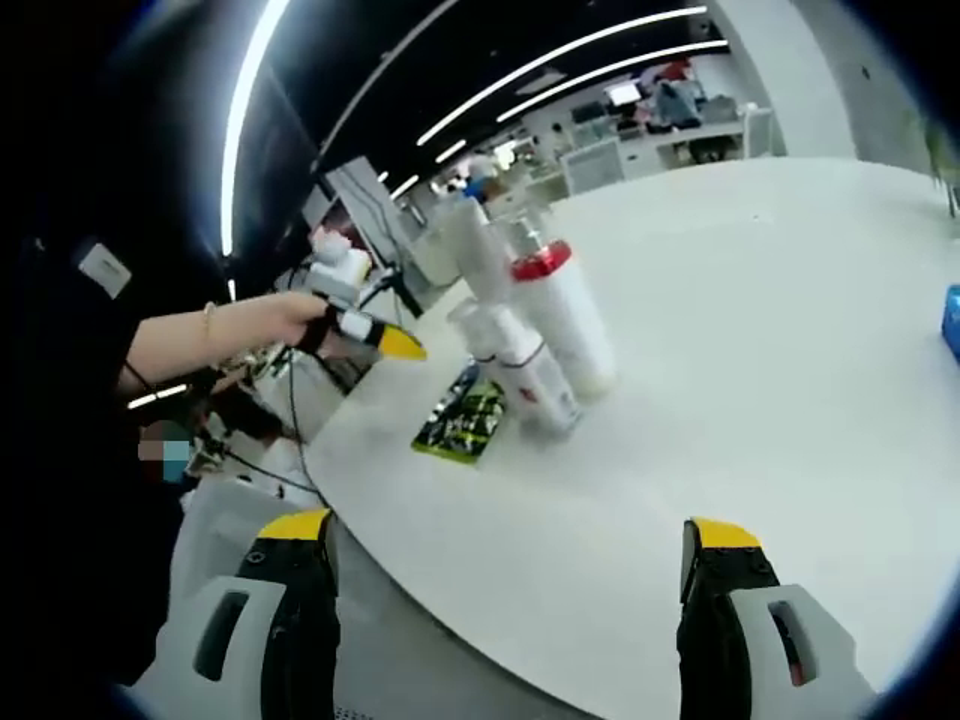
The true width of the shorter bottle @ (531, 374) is four centimetres.
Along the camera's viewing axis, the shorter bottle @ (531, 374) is twenty-one centimetres out.
